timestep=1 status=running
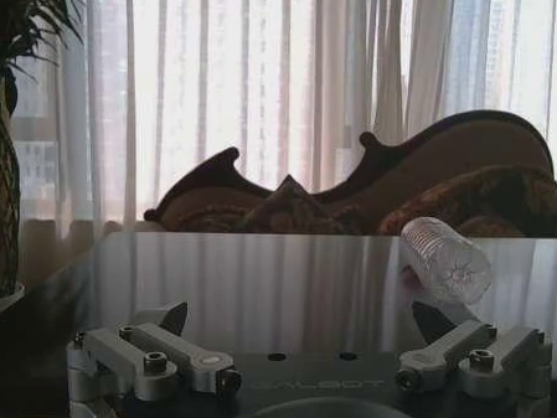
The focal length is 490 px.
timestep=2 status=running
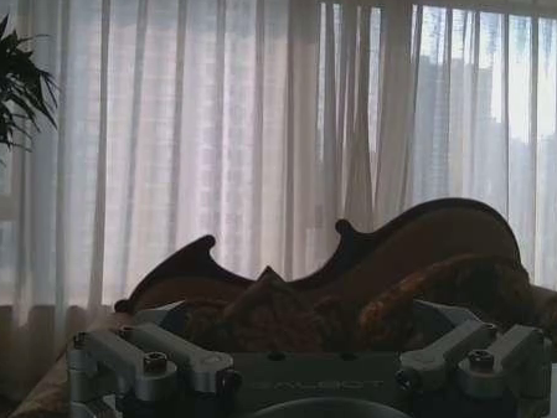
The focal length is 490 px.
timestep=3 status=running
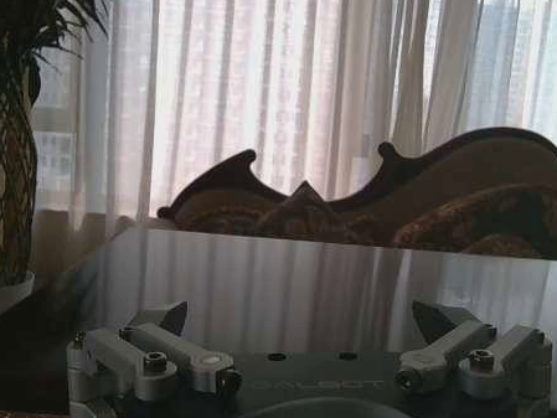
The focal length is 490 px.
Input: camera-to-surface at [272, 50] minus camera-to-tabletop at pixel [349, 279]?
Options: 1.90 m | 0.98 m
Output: 1.90 m
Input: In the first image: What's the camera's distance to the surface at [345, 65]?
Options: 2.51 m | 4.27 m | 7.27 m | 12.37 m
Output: 2.51 m
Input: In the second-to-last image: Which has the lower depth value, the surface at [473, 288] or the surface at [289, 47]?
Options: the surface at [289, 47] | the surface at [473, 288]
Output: the surface at [473, 288]
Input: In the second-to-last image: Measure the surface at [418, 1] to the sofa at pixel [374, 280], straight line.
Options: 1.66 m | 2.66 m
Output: 1.66 m
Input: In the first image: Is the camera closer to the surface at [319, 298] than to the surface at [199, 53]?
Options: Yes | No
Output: Yes
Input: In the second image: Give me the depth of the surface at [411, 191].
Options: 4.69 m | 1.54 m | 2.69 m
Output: 2.69 m
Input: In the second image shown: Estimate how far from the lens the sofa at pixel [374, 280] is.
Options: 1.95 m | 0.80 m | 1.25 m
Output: 1.95 m
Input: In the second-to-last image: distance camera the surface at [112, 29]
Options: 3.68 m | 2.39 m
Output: 2.39 m
